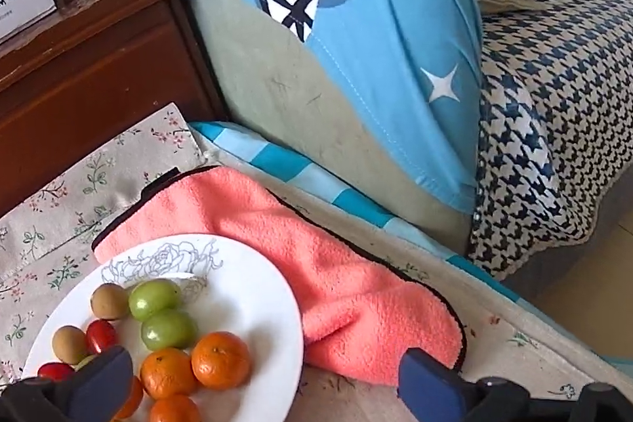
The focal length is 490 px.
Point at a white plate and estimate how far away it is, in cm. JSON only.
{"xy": [233, 288], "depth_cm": 31.4}
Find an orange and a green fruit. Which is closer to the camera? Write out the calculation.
Orange: pixel (218, 356), depth ≈ 25.9 cm
Green fruit: pixel (153, 296), depth ≈ 30.5 cm
Comparison: 25.9 < 30.5
Closer to the camera: orange
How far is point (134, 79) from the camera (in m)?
0.476
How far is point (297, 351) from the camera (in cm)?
26.1
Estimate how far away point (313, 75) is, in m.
0.348
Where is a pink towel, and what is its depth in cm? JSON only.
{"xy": [364, 314], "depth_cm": 25.0}
